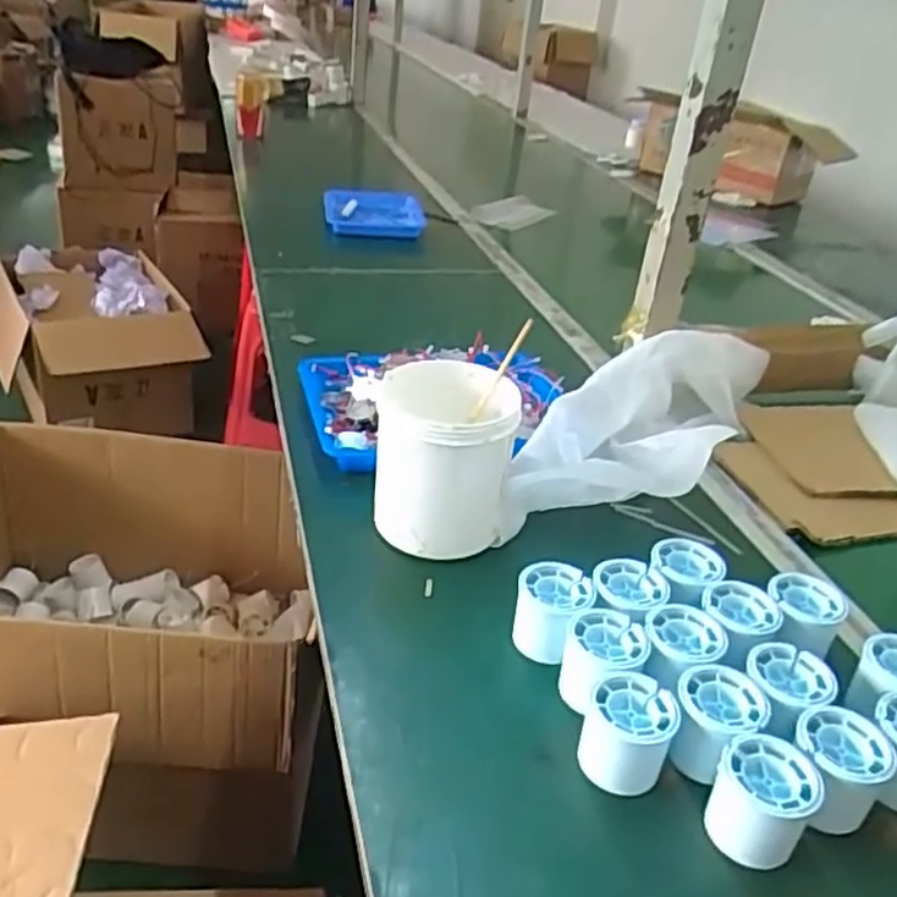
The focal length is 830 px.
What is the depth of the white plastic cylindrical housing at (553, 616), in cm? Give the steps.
Edge pixels: (553, 561), (553, 665)
True size ≈ 7.6 cm
Size in pixels = 665 − 561 = 104 px
Distance from the camera = focal length × true size ÷ size in pixels = 830 × 7.6 ÷ 104 = 60.7 cm
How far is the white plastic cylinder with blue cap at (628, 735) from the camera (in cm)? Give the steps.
Edge pixels: (649, 677), (603, 791)
True size ≈ 7.6 cm
Size in pixels = √((649 − 603)² + (791 − 677)²) = 123 px
Distance from the camera = focal length × true size ÷ size in pixels = 830 × 7.6 ÷ 123 = 51.3 cm
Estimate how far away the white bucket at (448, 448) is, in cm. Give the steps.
Edge pixels: (447, 359), (447, 560)
True size ≈ 16.6 cm
Size in pixels = 560 − 359 = 201 px
Distance from the camera = focal length × true size ÷ size in pixels = 830 × 16.6 ÷ 201 = 68.5 cm
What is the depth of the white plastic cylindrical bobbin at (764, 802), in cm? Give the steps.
Edge pixels: (792, 744), (725, 856)
True size ≈ 7.5 cm
Size in pixels = √((792 − 725)² + (856 − 744)²) = 131 px
Distance from the camera = focal length × true size ÷ size in pixels = 830 × 7.5 ÷ 131 = 47.5 cm
